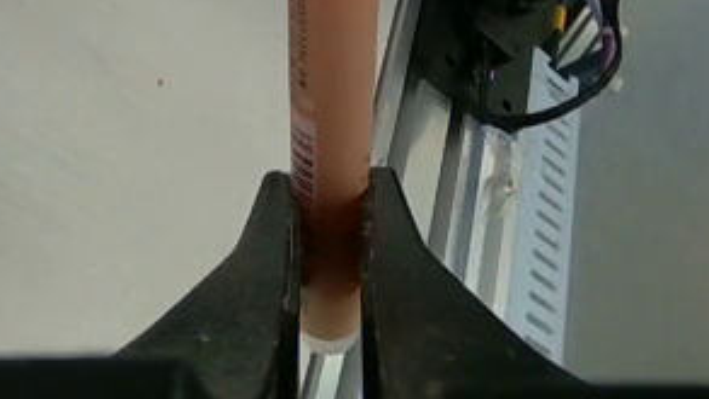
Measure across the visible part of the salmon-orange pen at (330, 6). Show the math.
True span ≈ 1.0 cm
Edges: (289, 6), (378, 6)
Span in the image = 378 - 289 = 89 px
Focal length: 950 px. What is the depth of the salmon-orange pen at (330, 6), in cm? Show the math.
Depth = focal length * true span / span in the image = 950 * 1.0 / 89 = 10.7 cm
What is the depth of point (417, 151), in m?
0.42
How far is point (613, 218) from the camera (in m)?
0.50
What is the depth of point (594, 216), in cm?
48.8
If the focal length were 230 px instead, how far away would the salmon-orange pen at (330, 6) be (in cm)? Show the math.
Depth = focal length * true span / span in the image = 230 * 1.0 / 89 = 2.6 cm
